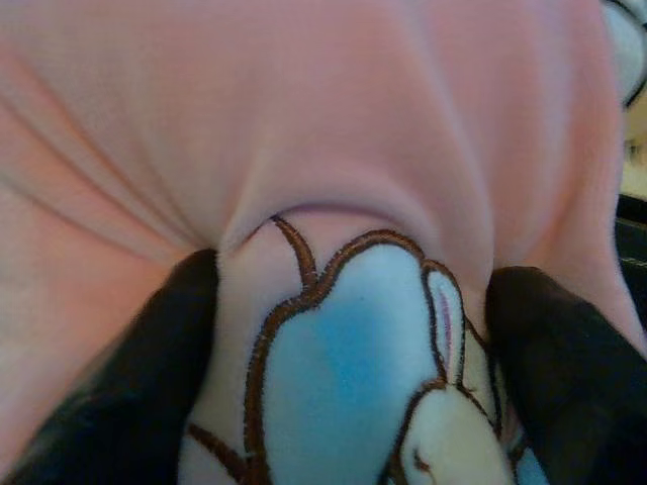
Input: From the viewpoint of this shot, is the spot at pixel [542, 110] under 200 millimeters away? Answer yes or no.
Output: Yes
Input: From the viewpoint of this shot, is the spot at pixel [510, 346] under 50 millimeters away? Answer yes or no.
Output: No
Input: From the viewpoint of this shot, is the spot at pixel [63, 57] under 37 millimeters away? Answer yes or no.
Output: No
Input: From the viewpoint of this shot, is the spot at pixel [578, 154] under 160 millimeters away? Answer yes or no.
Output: Yes
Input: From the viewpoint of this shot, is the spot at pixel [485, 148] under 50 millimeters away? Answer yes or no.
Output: No
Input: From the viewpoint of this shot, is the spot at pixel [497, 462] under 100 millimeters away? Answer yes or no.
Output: Yes
